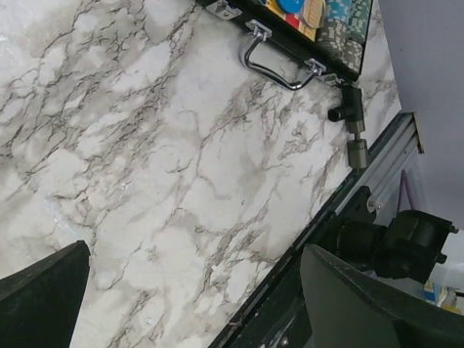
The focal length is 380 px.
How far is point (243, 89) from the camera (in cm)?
43.5
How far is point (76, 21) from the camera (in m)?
0.307
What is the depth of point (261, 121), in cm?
45.9
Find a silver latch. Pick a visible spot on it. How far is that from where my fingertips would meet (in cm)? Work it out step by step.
Where the fingertips would meet: pixel (194, 254), depth ~ 14.9 cm
Silver latch: pixel (220, 8), depth ~ 36.8 cm
Ahead = object depth - fingertip depth = 36.8 - 14.9 = 21.9 cm
Right of the fingertips ~ 1.6 cm
Down from the fingertips ~ -21.0 cm
Total distance = sqrt(ahead**2 + right**2 + down**2) = sqrt(21.9**2 + 1.6**2 + (-21.0)**2) = 30.4 cm
